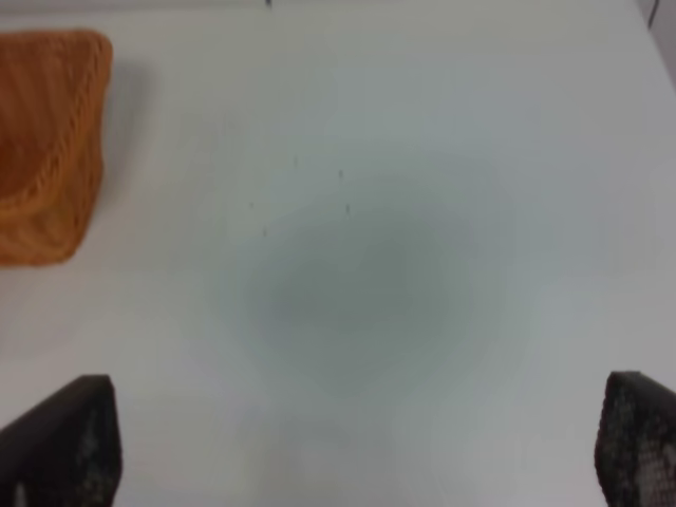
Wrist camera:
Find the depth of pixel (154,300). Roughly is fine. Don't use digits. Forty-five centimetres.
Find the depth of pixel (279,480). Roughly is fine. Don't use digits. Thirty-seven centimetres.
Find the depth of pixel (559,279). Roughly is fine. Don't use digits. Forty-five centimetres.
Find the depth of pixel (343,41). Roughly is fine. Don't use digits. Sixty-three centimetres.
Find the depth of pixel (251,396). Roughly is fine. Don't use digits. Forty centimetres.
